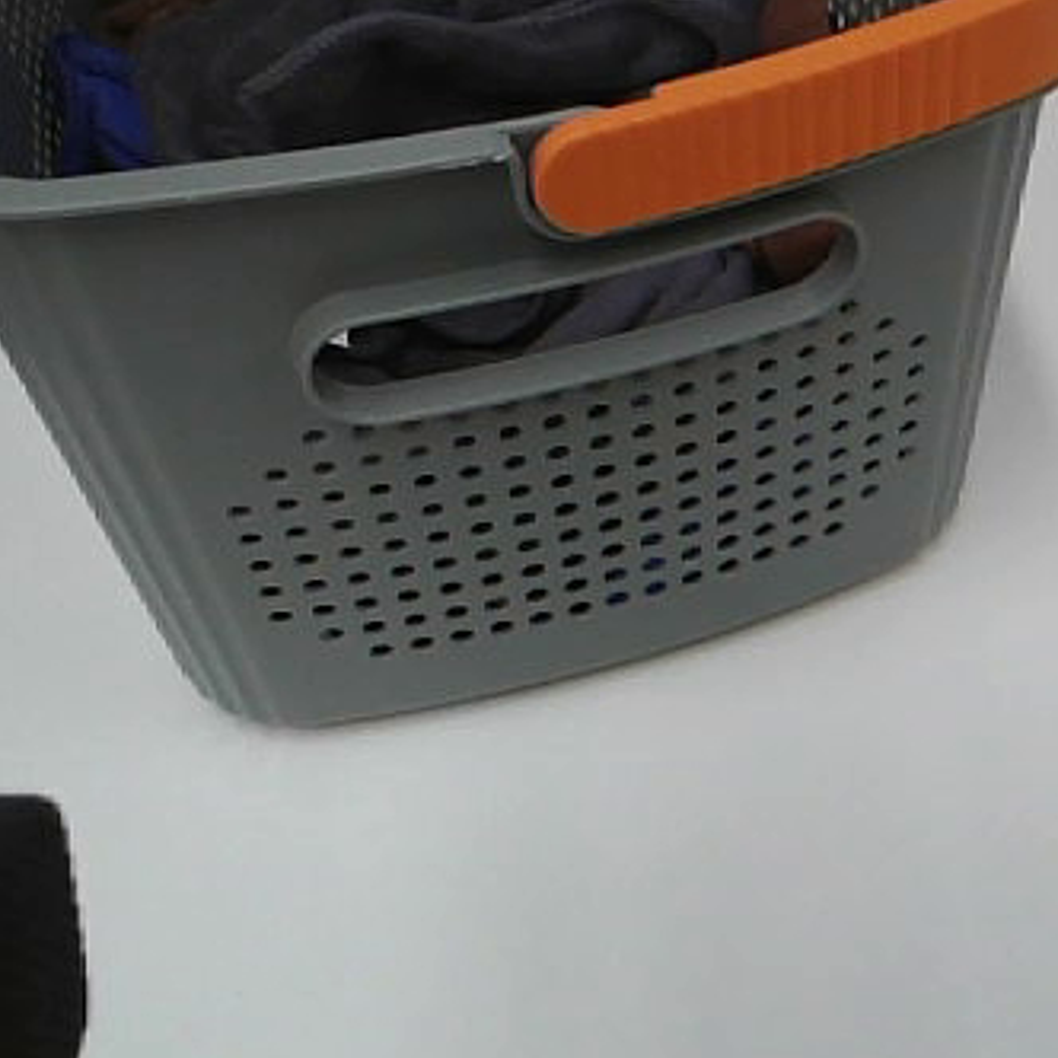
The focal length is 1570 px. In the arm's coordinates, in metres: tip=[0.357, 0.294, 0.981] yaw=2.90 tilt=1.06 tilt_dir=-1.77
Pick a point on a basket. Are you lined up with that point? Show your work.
Basket: pixel (607, 495)
Where the gripper would land if it went straight down: below the image
Gap right in the image ≈ -0.029 m
Gap up in the image ≈ 0.186 m
Image right, in the arm's axes = (cos(yaw), sin(yaw)) = (cos(2.90), sin(2.90)) = (-0.971, 0.239)
Image up, in the arm's axes = (-sin(yaw), cos(yaw)) = (-0.239, -0.971)
Move = gap right · image right + gap up · image up = -0.029 · (-0.971, 0.239) + 0.186 · (-0.239, -0.971) = (-0.016, -0.188) m
New position = tip + move = (0.357, 0.294) + (-0.016, -0.188) = (0.341, 0.106) m
Length of the move = √((-0.016)² + (-0.188)²) = 0.189 m
Lined up (within 0.02 m)? 0.189 ≥ 0.02, so no
